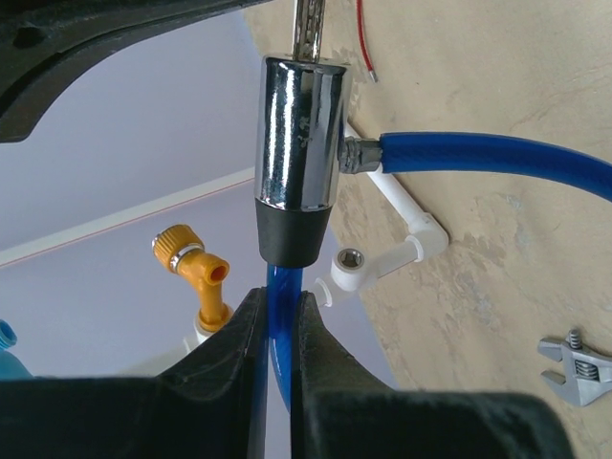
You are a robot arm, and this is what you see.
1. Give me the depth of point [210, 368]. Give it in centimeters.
Estimated at 8 cm.
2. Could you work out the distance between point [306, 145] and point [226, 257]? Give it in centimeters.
approx 70 cm
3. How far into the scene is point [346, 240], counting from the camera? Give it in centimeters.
Around 78 cm.
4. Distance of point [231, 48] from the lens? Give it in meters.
Point [231, 48] sits about 0.88 m away.
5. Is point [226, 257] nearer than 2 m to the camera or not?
yes
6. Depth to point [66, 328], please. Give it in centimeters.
About 67 cm.
